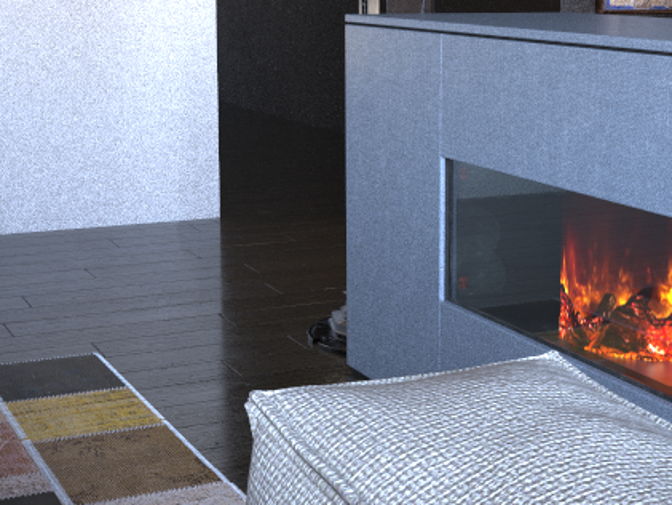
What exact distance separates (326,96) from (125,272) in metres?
3.99

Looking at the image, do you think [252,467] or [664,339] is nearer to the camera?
[252,467]

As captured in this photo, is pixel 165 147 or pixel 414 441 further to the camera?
pixel 165 147

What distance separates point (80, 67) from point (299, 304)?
158cm

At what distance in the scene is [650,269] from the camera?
2.23m

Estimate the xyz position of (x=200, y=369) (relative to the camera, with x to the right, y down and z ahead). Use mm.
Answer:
(-319, 277, 3421)

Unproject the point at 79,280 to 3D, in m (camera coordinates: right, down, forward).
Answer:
(-0.78, 0.08, 4.40)

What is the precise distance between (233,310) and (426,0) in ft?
3.48

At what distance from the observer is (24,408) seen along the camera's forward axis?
3.12 metres

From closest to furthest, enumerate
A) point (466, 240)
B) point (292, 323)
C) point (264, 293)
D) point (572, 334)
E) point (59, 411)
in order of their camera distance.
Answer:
point (572, 334), point (466, 240), point (59, 411), point (292, 323), point (264, 293)

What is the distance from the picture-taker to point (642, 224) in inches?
88.3

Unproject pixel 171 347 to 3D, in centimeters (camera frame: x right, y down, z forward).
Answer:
(-41, 24, 362)

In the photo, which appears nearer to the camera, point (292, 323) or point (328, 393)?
point (328, 393)

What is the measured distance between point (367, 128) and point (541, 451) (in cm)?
235

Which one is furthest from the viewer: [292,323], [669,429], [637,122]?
[292,323]

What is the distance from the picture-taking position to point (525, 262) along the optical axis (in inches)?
102

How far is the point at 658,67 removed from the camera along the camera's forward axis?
2.13 m

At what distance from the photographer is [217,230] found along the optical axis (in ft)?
17.0

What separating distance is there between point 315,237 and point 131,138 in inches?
31.5

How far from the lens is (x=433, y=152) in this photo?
2.87 meters

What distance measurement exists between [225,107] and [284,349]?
6194 mm

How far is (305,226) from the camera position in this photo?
527 centimetres

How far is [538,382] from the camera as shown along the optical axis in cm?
100
